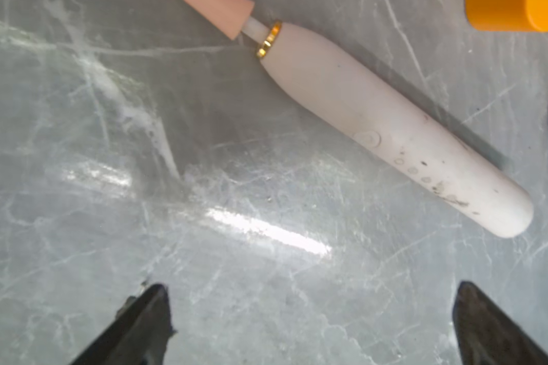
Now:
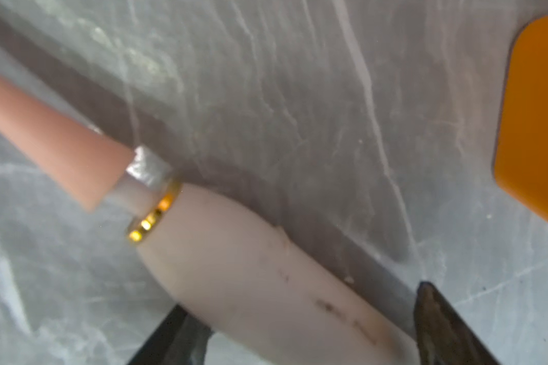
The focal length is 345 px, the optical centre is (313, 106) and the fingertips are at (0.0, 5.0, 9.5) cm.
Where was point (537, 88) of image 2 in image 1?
out of view
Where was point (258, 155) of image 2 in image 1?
[312, 21]
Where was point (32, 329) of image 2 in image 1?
[180, 174]
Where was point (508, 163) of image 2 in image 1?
[472, 1]
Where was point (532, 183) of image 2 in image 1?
[489, 4]
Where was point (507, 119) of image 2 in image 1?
out of view
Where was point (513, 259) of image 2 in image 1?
[493, 83]
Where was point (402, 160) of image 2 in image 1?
[405, 15]
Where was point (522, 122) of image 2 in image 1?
out of view
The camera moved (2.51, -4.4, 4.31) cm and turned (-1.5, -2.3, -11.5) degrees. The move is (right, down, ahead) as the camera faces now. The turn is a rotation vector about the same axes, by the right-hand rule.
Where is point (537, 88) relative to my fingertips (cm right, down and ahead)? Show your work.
Match in image 1: out of view, so can't triangulate
Depth by eye ≈ 8.4 cm
Right of the camera = (x - centre x) × depth / focal length = (537 - 313) × 8.4 / 345 = 5.5 cm
Down from the camera = (y - centre y) × depth / focal length = (88 - 106) × 8.4 / 345 = -0.4 cm
From the fingertips = (right, down, depth) - fingertips = (5.5, -0.4, 8.4) - (0.0, 5.0, 9.5) = (5.5, -5.4, -1.1) cm
Between the fingers? no
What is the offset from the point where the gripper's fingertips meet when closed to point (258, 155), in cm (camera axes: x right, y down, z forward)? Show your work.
Match in image 1: (312, 21)
Lens distortion: small
With the camera's turn undone = (312, 21) rotated by (1.5, 2.3, 11.5) degrees = (344, 14)
Shift in y = 14 - 155 = -141 px
Pixels from centre = 14 - 106 = -92 px
Depth = (focal length × move down - pixels from centre × move ahead) / shift = (345 × (-4.4) - (-92) × 4.31) / (-141) = (-1518 - (-396.52)) / (-141) = -1121.48 / (-141) = 8.0 cm
Right of the camera = (x - centre x) × depth / focal length = (258 - 313) × 8.0 / 345 = -1.3 cm
Down from the camera = (y - centre y) × depth / focal length = (155 - 106) × 8.0 / 345 = 1.1 cm
From the fingertips = (right, down, depth) - fingertips = (-1.3, 1.1, 8.0) - (0.0, 5.0, 9.5) = (-1.3, -3.9, -1.5) cm
Between the fingers? no
